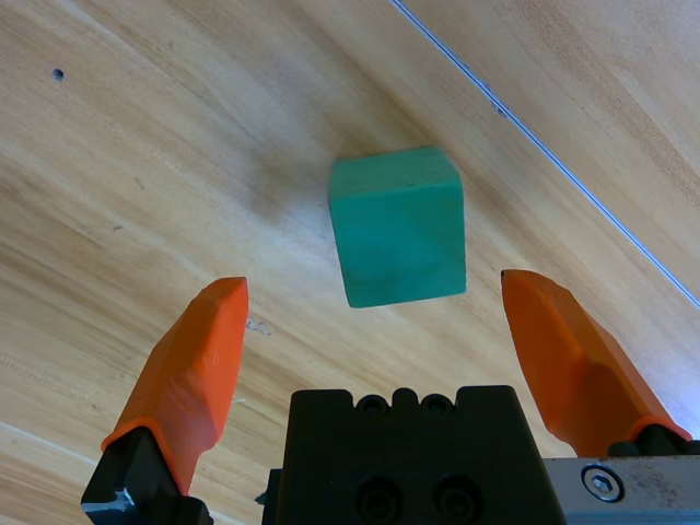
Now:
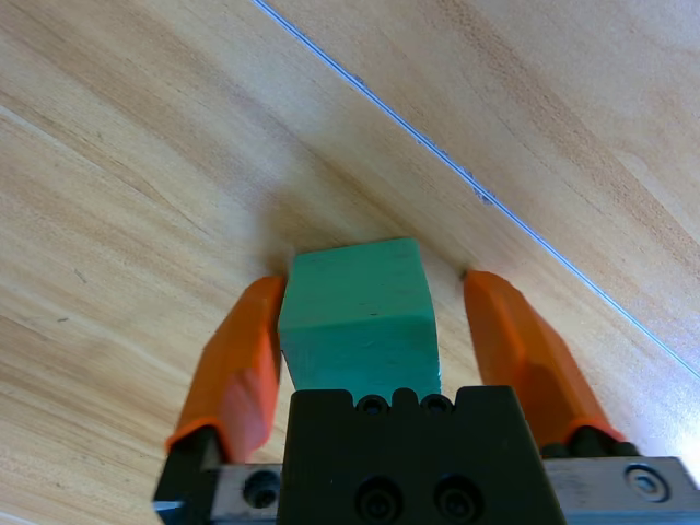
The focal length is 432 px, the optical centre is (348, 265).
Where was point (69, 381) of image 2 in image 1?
[116, 292]
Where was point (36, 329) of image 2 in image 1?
[92, 238]
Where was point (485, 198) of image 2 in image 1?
[499, 110]
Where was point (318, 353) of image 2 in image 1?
[362, 221]
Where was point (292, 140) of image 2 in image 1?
[337, 52]
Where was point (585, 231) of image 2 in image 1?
[585, 143]
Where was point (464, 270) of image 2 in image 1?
[482, 180]
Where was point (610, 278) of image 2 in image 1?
[607, 189]
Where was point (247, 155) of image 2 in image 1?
[298, 66]
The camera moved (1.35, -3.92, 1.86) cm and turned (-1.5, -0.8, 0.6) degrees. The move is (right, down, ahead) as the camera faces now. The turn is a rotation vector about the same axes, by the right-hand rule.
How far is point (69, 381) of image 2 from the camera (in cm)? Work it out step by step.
Same point in image 1: (116, 292)
Lens distortion: small
Corrected for the turn = (116, 292) rotated by (1.5, 0.8, -0.6) degrees = (124, 283)
Parallax in y = 283 - 381 = -98 px
Pixels from centre = 283 - 265 = 18 px
Depth = (focal length * move down - pixels from centre * move ahead) / parallax = (432 * (-3.92) - 18 * 1.86) / (-98) = (-1693.44 - 33.48) / (-98) = -1726.92 / (-98) = 17.6 cm
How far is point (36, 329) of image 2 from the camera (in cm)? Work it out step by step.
Same point in image 1: (92, 238)
Lens distortion: small
Corrected for the turn = (92, 238) rotated by (1.5, 0.8, -0.6) degrees = (99, 230)
Parallax in y = 230 - 329 = -99 px
Pixels from centre = 230 - 265 = -35 px
Depth = (focal length * move down - pixels from centre * move ahead) / parallax = (432 * (-3.92) - (-35) * 1.86) / (-99) = (-1693.44 - (-65.1)) / (-99) = -1628.34 / (-99) = 16.4 cm
